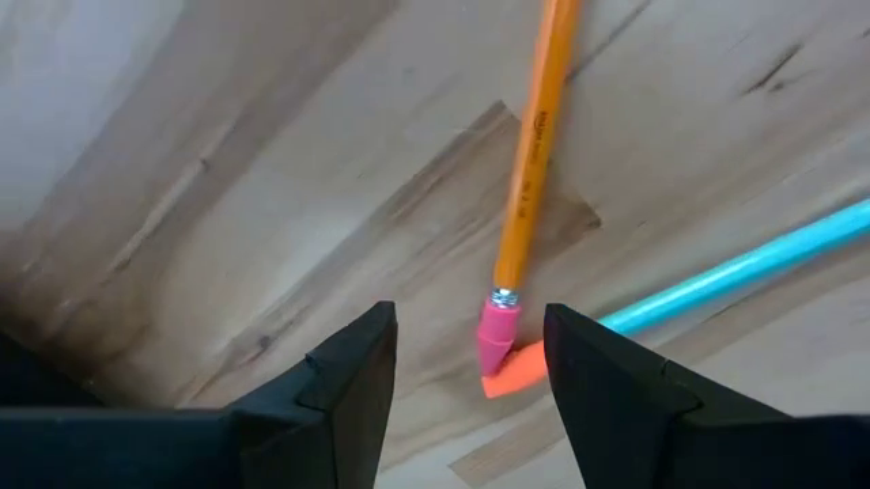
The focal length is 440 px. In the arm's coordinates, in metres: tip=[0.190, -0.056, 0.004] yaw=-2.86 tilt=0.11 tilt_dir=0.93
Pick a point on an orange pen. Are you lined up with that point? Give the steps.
Orange pen: at (496, 330)
Spot straight below the gripper: (479, 272)
Gap right in the image ≈ 0.006 m
Gap up in the image ≈ -0.015 m
Image right, in the arm's axes = (cos(yaw), sin(yaw)) = (cos(-2.86), sin(-2.86)) = (-0.961, -0.278)
Image up, in the arm's axes = (-sin(yaw), cos(yaw)) = (0.278, -0.961)
Move = gap right × image right + gap up × image up = 0.006 × (-0.961, -0.278) + (-0.015) × (0.278, -0.961) = (-0.010, 0.013) m
New position = tip + move = (0.190, -0.056) + (-0.010, 0.013) = (0.180, -0.043) m
Length of the move = √((-0.010)² + 0.013²) = 0.016 m
Lined up (within 0.02 m)? 0.016 < 0.02, so yes
